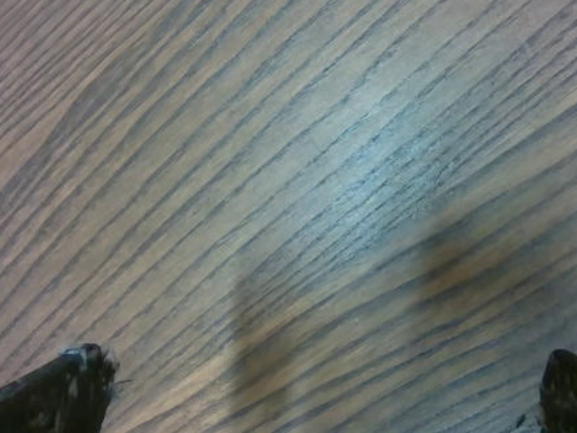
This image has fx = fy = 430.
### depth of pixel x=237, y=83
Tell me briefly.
Depth: 16.6 centimeters.

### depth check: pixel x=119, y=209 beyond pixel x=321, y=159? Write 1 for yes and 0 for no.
1

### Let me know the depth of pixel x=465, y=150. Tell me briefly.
Close to 14.0 centimeters.

